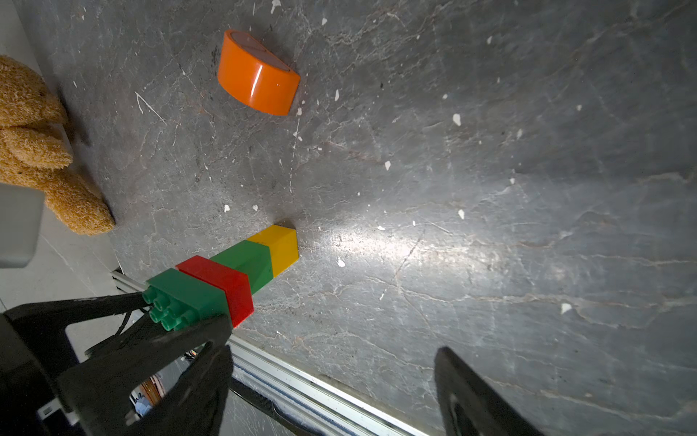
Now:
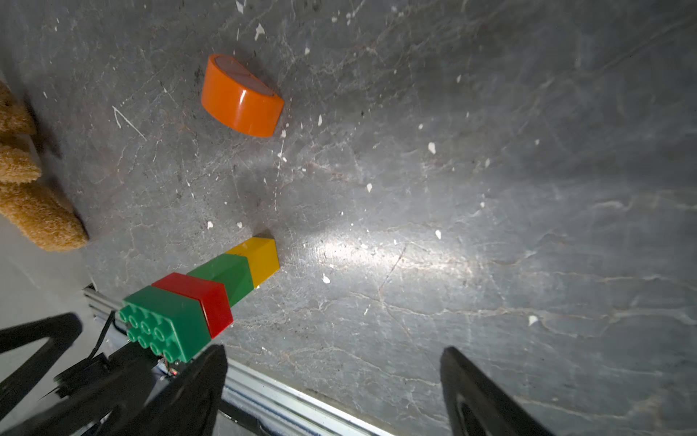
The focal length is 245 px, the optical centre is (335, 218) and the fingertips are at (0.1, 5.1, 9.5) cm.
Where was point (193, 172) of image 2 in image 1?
[210, 155]
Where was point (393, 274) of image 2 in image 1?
[411, 258]
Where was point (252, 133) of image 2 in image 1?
[268, 110]
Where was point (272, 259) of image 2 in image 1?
[292, 249]
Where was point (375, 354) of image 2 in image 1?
[391, 341]
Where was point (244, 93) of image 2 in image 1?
[261, 68]
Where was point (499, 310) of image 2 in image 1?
[527, 297]
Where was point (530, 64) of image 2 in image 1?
[575, 18]
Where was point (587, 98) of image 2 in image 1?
[642, 53]
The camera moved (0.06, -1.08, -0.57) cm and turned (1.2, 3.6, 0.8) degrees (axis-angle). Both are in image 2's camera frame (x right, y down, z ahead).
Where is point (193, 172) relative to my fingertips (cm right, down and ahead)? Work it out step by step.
Match in image 1: (210, 155)
Lens distortion: small, but non-square pixels can throw off triangulation
Depth by eye ≈ 27.9 cm
Right of the camera ≈ -16.2 cm
Down from the camera ≈ -4.9 cm
From the fingertips = (right, down, depth) − fingertips = (-16.2, -4.9, 27.9) − (0.1, 5.1, 9.5) = (-16.3, -10.0, 18.4) cm
Would the fingertips close on that exact spot? no
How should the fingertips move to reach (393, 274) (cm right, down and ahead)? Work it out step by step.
Match in image 1: (411, 258)
Lens distortion: small
With the camera's turn undone = (411, 258) rotated by (-1.2, -3.6, -0.8) degrees = (395, 262)
Disparity in y = 262 − 274 = -12 px
Pixels from centre = 262 − 218 = 44 px
Depth = (focal length × move down − pixels from centre × move ahead) ÷ disparity = (245 × (-1.08) − 44 × (-0.57)) ÷ (-12) = (-264.6 − (-25.08)) ÷ (-12) = -239.52 ÷ (-12) = 20.0 cm
Right of the camera ≈ 4.7 cm
Down from the camera ≈ 4.3 cm
From the fingertips = (right, down, depth) − fingertips = (4.7, 4.3, 20.0) − (0.1, 5.1, 9.5) = (4.6, -0.8, 10.5) cm
Would the fingertips close on that exact spot? no
